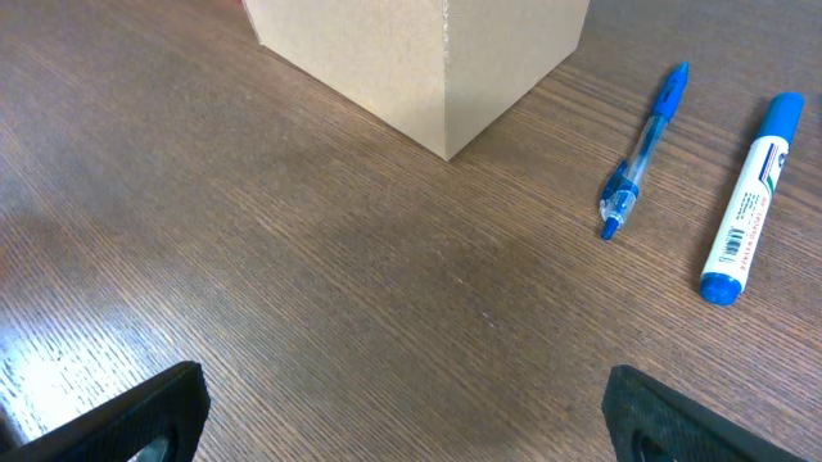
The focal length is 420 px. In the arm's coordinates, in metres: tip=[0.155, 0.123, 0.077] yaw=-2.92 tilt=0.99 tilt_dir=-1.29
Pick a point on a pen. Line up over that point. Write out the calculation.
Pen: pixel (723, 280)
Where the gripper would land: (428, 429)
Gap right in the image ~ 0.129 m
Gap up in the image ~ 0.056 m
Image right, in the arm's axes = (cos(yaw), sin(yaw)) = (cos(-2.92), sin(-2.92)) = (-0.976, -0.220)
Image up, in the arm's axes = (-sin(yaw), cos(yaw)) = (0.220, -0.976)
Move = gap right * image right + gap up * image up = 0.129 * (-0.976, -0.220) + 0.056 * (0.220, -0.976) = (-0.114, -0.083) m
New position = tip + move = (0.155, 0.123) + (-0.114, -0.083) = (0.041, 0.040) m
Length of the move = sqrt((-0.114)**2 + (-0.083)**2) = 0.141 m
Already lined up (within 0.02 m)? 0.141 >= 0.02, so no
